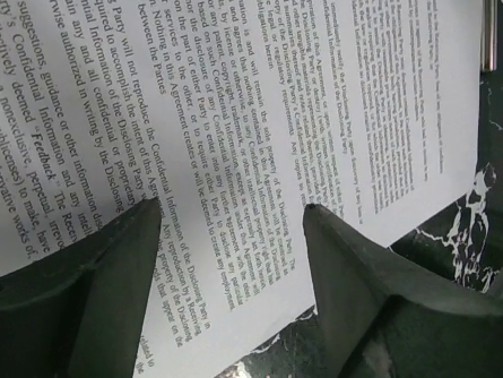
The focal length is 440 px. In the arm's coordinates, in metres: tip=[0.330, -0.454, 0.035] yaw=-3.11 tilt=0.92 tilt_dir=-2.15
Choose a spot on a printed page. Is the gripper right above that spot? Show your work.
Printed page: pixel (242, 52)
Where the gripper would land: (200, 201)
Gap right in the image ≈ 0.018 m
Gap up in the image ≈ 0.054 m
Image right, in the arm's axes = (cos(yaw), sin(yaw)) = (cos(-3.11), sin(-3.11)) = (-1.000, -0.032)
Image up, in the arm's axes = (-sin(yaw), cos(yaw)) = (0.032, -1.000)
Move = gap right · image right + gap up · image up = 0.018 · (-1.000, -0.032) + 0.054 · (0.032, -1.000) = (-0.016, -0.055) m
Goal = tip + move = (0.330, -0.454) + (-0.016, -0.055) = (0.314, -0.509) m
Distance to move = √((-0.016)² + (-0.055)²) = 0.057 m
Lined up (within 0.02 m)? 0.057 ≥ 0.02, so no
